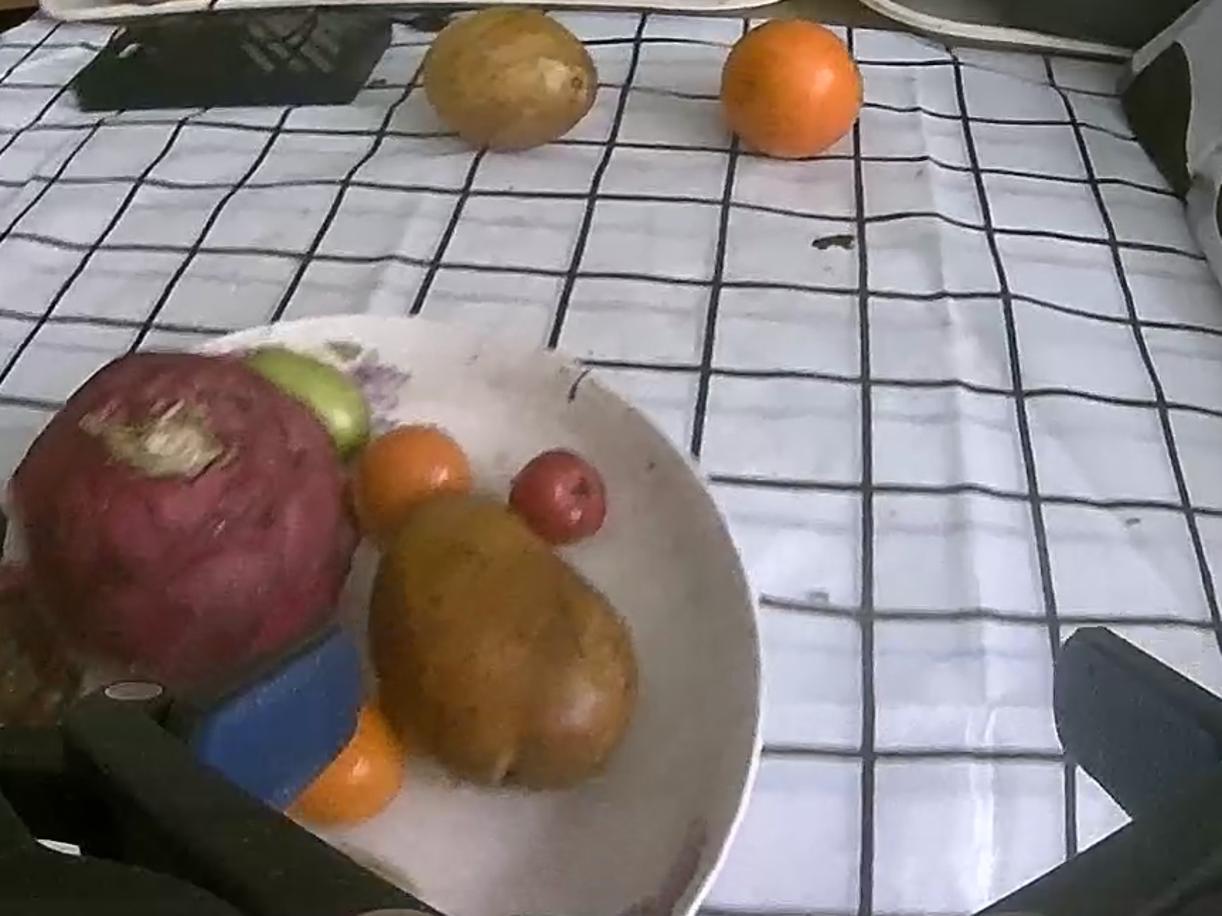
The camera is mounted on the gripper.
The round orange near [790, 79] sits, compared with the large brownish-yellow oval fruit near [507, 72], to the right in the photo.
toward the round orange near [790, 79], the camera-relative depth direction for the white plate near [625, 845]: farther
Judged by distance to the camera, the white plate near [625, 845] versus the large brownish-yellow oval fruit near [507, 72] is closer.
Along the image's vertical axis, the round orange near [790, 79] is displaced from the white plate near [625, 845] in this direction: up.
